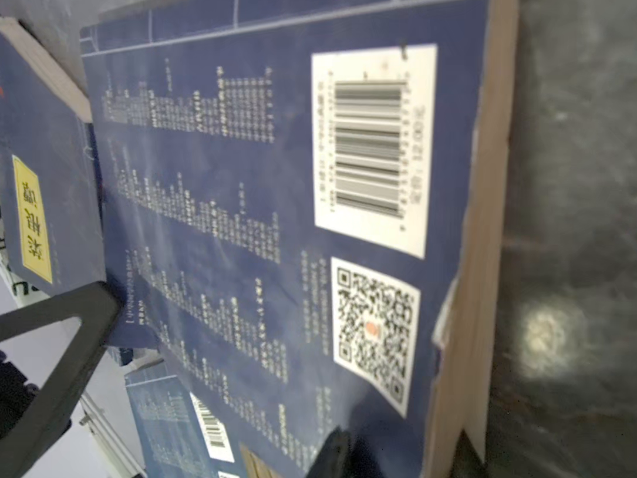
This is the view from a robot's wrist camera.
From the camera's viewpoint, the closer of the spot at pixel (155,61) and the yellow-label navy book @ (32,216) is the spot at pixel (155,61).
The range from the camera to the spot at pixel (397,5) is 6 centimeters.
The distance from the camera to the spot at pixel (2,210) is 34 centimeters.
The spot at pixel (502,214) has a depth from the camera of 7 centimeters.
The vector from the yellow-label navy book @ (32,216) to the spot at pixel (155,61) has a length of 25 centimeters.
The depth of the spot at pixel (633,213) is 5 centimeters.
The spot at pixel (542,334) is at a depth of 7 centimeters.
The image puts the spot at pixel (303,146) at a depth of 9 centimeters.
